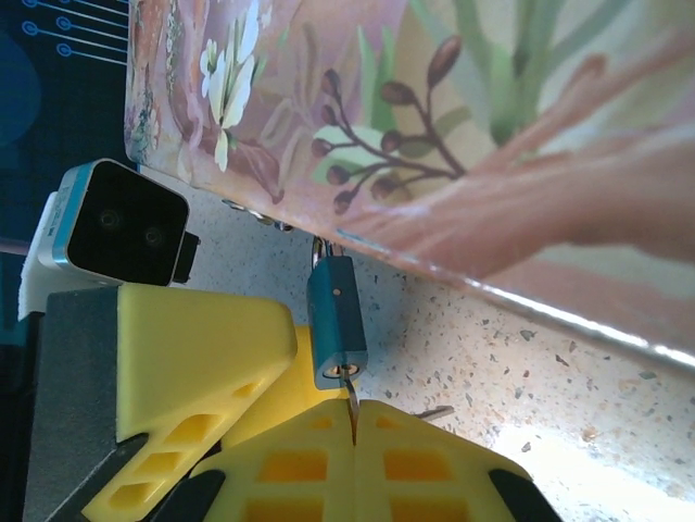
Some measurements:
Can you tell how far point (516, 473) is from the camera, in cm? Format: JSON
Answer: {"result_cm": 6.2}
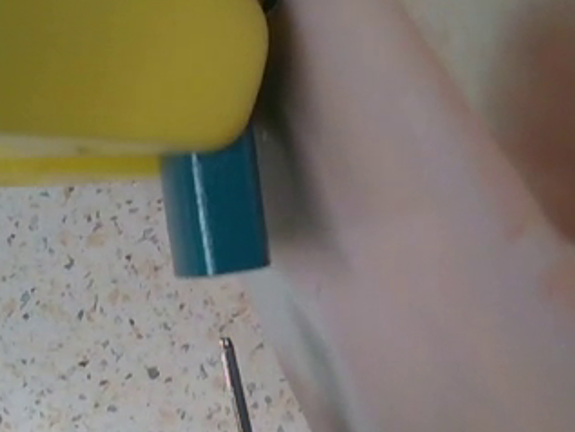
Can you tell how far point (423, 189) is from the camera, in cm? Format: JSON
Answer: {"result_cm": 6.8}
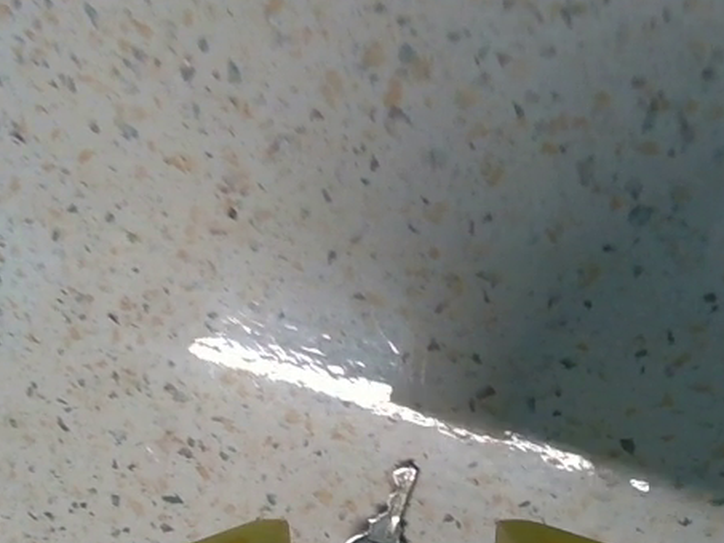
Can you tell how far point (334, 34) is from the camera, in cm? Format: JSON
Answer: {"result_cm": 10.9}
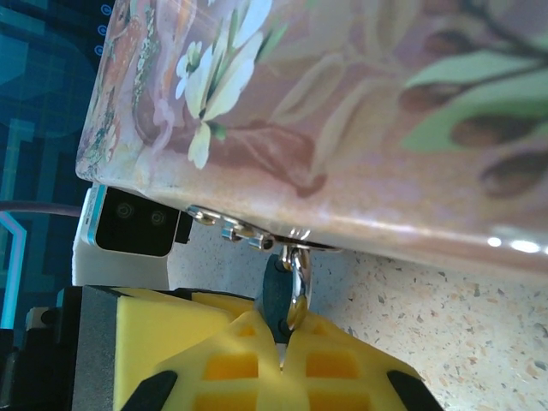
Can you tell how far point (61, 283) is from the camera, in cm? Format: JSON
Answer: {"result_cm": 63.4}
